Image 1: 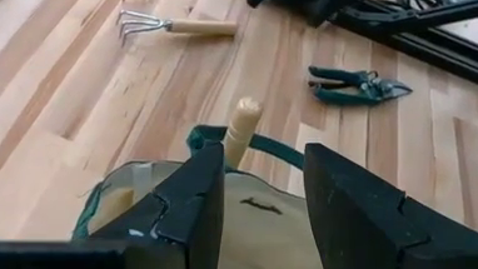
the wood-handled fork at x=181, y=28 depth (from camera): 50.8 centimetres
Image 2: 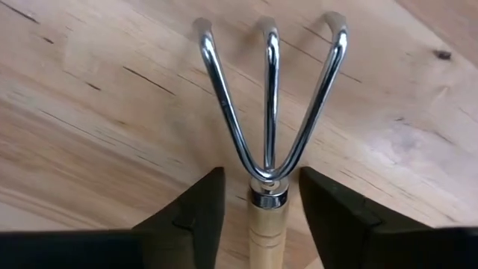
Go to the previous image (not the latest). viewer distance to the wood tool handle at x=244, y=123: 24.9 centimetres
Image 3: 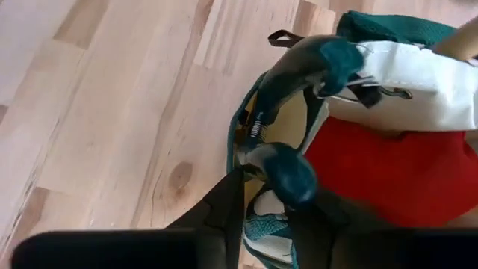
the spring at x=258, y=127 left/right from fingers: left by 0.4 centimetres
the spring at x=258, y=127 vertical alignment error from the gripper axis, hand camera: up by 2.0 centimetres
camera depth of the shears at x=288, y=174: 8.0 centimetres
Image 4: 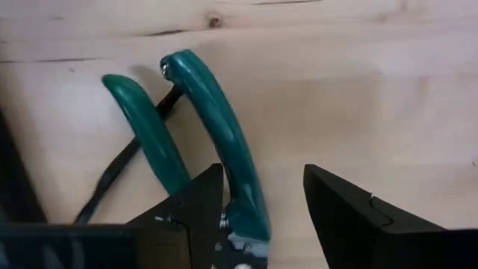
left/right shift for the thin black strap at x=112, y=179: left by 8.2 centimetres
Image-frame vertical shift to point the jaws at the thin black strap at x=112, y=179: down
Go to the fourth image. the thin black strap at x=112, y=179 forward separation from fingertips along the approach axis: 2.1 centimetres
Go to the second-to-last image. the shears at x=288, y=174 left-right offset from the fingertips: right by 0.4 centimetres
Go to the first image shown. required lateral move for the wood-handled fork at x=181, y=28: left
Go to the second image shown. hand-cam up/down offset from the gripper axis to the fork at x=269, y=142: up by 2.3 centimetres
